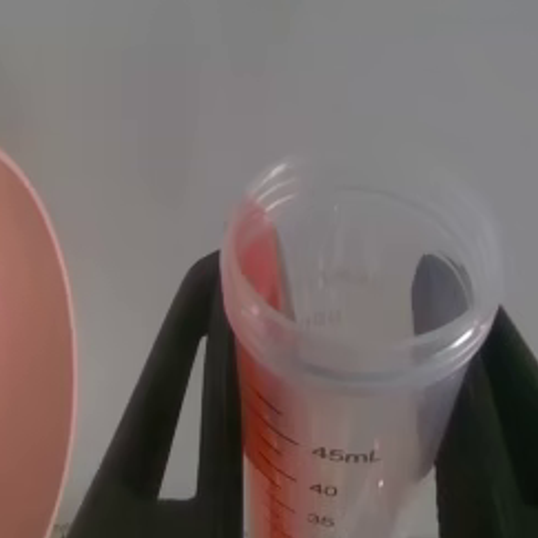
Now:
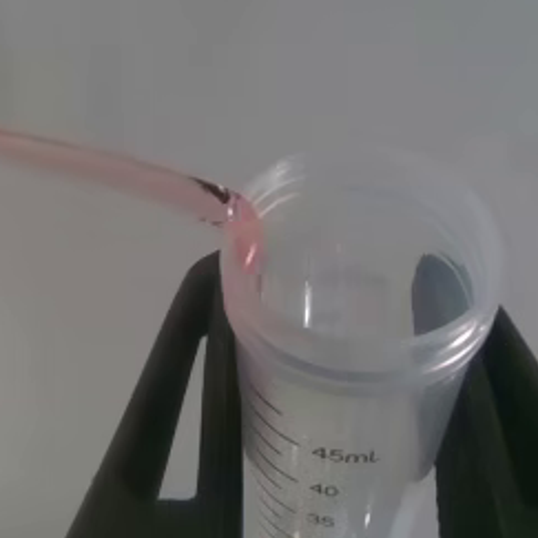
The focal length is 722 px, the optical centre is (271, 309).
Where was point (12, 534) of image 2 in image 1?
hidden
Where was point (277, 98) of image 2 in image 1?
[364, 26]
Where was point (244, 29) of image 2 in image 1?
out of view
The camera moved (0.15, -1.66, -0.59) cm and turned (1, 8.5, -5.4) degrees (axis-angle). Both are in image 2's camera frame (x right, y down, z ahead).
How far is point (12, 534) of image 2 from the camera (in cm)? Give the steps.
Same point in image 1: hidden, so can't triangulate
Estimated depth ≈ 38.1 cm
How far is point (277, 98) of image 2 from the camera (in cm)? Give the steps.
Same point in image 1: (364, 26)
Lens distortion: small
Without the rotation = (364, 26) rotated by (-1, -8.5, 5.4) degrees = (281, 48)
Disparity in y = 48 − 98 = -50 px
Pixels from centre = 48 − 309 = -261 px
Depth = (focal length × move down − pixels from centre × move ahead) ÷ disparity = (722 × (-1.66) − (-261) × (-0.59)) ÷ (-50) = (-1198.52 − 153.99) ÷ (-50) = -1352.51 ÷ (-50) = 27.1 cm
